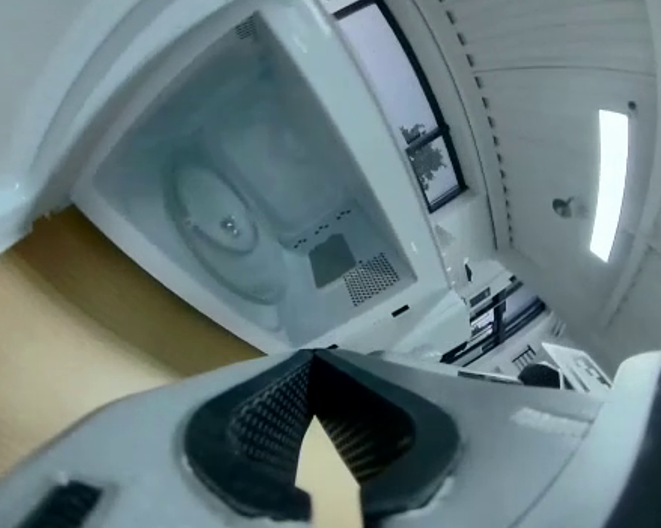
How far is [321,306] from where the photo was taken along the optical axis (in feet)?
0.982

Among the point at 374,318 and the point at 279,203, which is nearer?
the point at 374,318

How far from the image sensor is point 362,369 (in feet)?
0.295

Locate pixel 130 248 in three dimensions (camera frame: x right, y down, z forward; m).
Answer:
(-0.162, -0.009, 0.145)

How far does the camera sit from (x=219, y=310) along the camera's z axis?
21.2 cm

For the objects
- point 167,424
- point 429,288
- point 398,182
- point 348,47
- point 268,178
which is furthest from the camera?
point 268,178

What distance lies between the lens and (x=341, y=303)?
0.940 ft

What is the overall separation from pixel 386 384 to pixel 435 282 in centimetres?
20.0

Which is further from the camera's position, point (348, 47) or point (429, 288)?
point (429, 288)

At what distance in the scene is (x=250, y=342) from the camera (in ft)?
0.812

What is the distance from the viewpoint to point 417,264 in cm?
22.7

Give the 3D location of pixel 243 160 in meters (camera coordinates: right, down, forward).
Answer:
(-0.148, -0.178, 0.346)

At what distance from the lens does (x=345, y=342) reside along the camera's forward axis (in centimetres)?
28.1

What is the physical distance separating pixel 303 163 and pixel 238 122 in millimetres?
132

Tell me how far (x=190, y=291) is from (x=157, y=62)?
0.184 m

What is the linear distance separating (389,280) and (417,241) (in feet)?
0.239

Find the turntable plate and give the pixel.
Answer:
[214, 223]

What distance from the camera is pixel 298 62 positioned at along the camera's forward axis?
0.109m
